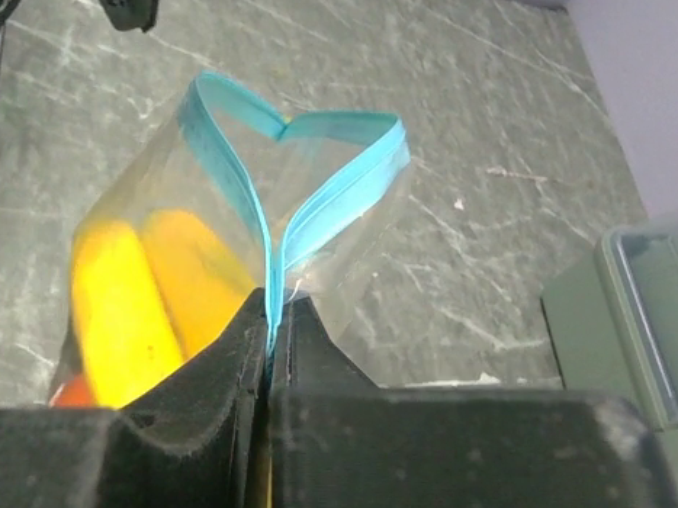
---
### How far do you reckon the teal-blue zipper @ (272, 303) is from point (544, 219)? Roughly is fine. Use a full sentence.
Going straight from the teal-blue zipper @ (272, 303) to point (544, 219) covers 61 cm.

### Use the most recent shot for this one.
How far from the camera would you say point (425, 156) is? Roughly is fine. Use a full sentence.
The estimated depth of point (425, 156) from the camera is 66 cm.

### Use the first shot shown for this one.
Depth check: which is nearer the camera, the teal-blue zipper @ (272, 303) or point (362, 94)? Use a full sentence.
Comparing how far the teal-blue zipper @ (272, 303) and point (362, 94) are from the camera, the nearer is the teal-blue zipper @ (272, 303).

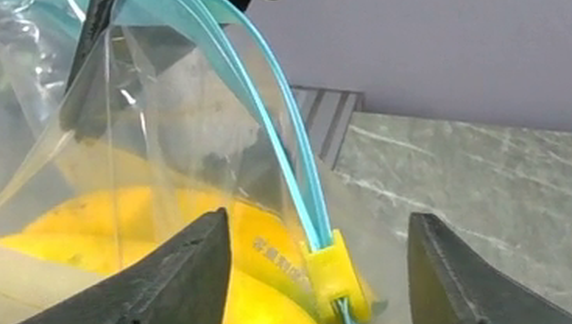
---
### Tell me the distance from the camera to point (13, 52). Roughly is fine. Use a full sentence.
In camera coordinates, point (13, 52) has a depth of 24 cm.

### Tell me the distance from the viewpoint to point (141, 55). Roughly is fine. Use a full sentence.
Point (141, 55) has a depth from the camera of 19 cm.

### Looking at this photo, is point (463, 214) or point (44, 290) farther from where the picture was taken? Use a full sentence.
Comparing point (463, 214) with point (44, 290), the object at greater depth is point (463, 214).

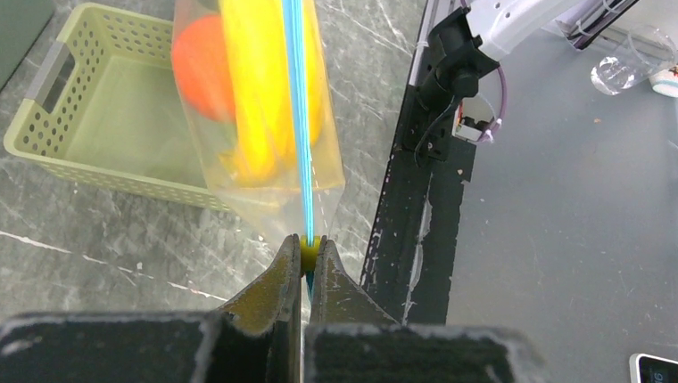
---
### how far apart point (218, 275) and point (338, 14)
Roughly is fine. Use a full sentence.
The real-world distance between point (218, 275) and point (338, 14) is approximately 46 cm.

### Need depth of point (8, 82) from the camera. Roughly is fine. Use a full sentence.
The scene depth at point (8, 82) is 48 cm.

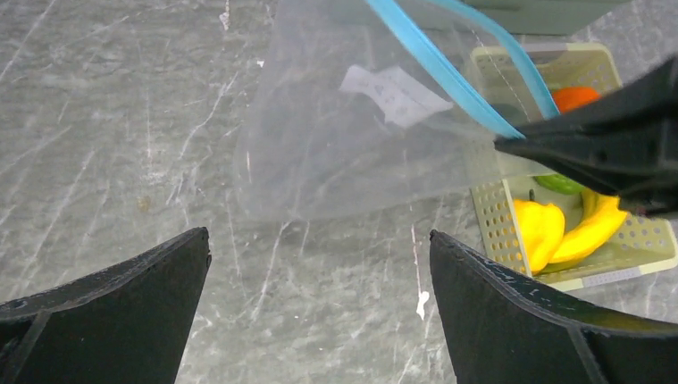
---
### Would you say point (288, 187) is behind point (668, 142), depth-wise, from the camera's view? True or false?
true

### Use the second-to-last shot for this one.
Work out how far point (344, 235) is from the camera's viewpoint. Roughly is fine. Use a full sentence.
From where the picture was taken, point (344, 235) is about 50 cm away.

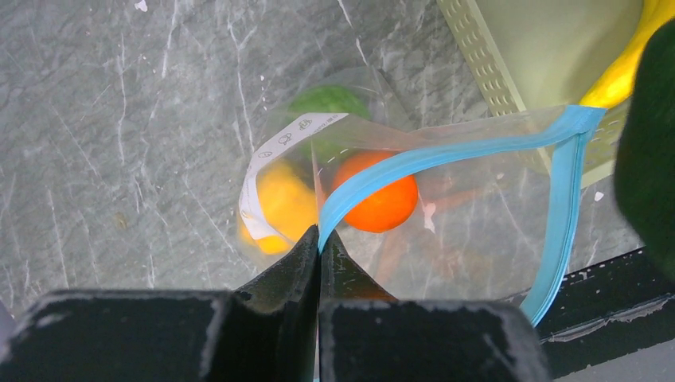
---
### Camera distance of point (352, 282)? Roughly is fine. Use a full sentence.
Along the camera's viewing axis, point (352, 282) is 9 cm out.

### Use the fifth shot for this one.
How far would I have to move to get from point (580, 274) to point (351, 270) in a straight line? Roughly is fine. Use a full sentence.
Taking depth into account, point (580, 274) and point (351, 270) are 39 cm apart.

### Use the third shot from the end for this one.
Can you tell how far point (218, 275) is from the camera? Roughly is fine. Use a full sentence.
Point (218, 275) has a depth from the camera of 45 cm.

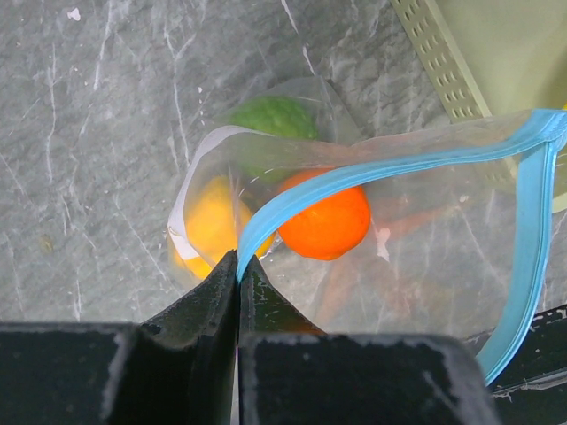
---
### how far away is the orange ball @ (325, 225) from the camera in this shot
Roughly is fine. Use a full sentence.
The distance between the lens and the orange ball @ (325, 225) is 27 cm.

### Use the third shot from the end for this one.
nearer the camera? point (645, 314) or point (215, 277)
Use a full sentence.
Of point (645, 314) and point (215, 277), the one in front from the camera's view is point (215, 277).

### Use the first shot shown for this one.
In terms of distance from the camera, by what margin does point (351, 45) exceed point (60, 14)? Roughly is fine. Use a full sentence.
The additional distance from the camera to point (351, 45), beyond point (60, 14), is 13 cm.

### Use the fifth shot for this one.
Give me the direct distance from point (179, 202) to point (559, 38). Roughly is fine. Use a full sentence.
The distance separating point (179, 202) and point (559, 38) is roughly 42 cm.

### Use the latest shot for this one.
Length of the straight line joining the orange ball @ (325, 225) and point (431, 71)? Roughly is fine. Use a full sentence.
Going straight from the orange ball @ (325, 225) to point (431, 71) covers 17 cm.

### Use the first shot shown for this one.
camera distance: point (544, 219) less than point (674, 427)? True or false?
false

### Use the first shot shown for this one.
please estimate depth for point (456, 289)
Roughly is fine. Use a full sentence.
The camera's distance to point (456, 289) comes out to 60 cm.

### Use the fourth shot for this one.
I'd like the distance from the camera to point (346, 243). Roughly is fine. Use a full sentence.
Point (346, 243) lies at roughly 46 cm from the camera.

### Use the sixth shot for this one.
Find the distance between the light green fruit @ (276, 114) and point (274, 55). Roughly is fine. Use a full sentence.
Measured in 3D, the distance from the light green fruit @ (276, 114) to point (274, 55) is 8 cm.

